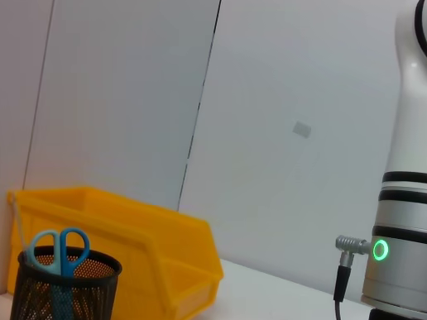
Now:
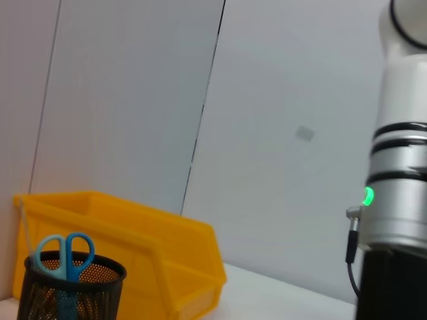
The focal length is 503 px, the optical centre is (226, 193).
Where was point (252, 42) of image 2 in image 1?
[249, 37]
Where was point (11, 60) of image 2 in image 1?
[4, 54]
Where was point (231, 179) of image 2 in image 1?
[227, 175]
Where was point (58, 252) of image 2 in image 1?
[52, 247]
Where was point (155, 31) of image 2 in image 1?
[150, 25]
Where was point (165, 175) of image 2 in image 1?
[161, 171]
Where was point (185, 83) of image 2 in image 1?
[181, 79]
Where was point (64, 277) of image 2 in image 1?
[58, 272]
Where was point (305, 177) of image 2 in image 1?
[302, 173]
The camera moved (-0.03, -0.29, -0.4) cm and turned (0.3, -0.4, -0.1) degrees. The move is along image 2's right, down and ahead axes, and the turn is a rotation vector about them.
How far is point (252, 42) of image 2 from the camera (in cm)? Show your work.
Same point in image 1: (249, 37)
Lens distortion: small
Corrected for the turn = (249, 37) rotated by (-0.3, 0.4, 0.1) degrees = (253, 40)
Disparity in y = 40 − 42 = -2 px, too small to triangulate
Estimated depth ≈ 89.6 cm
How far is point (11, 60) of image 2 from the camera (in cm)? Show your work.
Same point in image 1: (4, 54)
Lens distortion: small
Corrected for the turn = (4, 54) rotated by (-0.3, 0.4, 0.1) degrees = (9, 57)
Disparity in y = 57 − 60 = -3 px, too small to triangulate
Estimated depth ≈ 50.3 cm
